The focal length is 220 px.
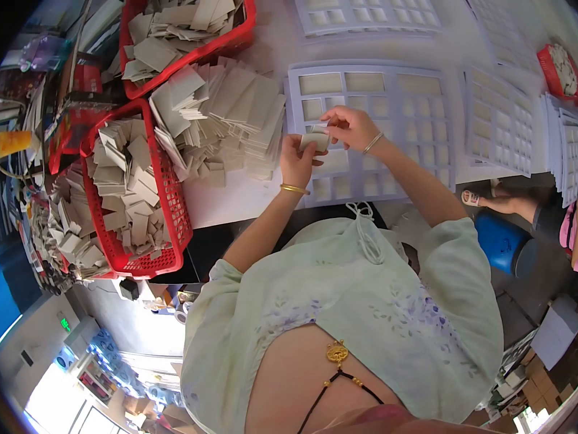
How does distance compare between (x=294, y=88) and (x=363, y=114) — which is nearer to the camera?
(x=363, y=114)

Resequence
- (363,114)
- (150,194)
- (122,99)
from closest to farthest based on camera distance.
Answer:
(363,114) → (122,99) → (150,194)

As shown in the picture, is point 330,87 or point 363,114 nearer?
point 363,114

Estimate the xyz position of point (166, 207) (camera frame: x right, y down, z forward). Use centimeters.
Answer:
(-30.9, -2.4, 49.9)

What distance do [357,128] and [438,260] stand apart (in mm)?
257

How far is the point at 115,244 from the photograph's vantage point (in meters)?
0.59

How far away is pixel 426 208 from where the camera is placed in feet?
1.14

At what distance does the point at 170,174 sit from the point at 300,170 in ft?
1.28

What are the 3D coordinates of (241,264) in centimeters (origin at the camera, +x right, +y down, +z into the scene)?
(-9.0, 8.9, 40.7)

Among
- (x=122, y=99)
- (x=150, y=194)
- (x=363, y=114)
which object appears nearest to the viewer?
(x=363, y=114)

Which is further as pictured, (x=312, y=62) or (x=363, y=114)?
(x=312, y=62)

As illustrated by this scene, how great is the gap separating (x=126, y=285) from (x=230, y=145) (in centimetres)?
126.3

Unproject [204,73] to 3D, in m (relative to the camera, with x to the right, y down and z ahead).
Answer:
(-0.201, -0.331, 0.411)

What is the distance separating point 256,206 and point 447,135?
0.58m

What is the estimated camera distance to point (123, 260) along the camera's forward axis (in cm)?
60.5

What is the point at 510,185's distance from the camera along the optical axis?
3.215ft

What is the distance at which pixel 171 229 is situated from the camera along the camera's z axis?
50.0 cm

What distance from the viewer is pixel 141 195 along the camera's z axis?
1.803 ft

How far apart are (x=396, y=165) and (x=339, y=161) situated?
0.17 metres

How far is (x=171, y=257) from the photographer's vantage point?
58.1 cm

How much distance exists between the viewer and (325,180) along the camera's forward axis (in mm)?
526

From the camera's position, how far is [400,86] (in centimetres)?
43.6

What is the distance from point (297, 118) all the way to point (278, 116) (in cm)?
6.5
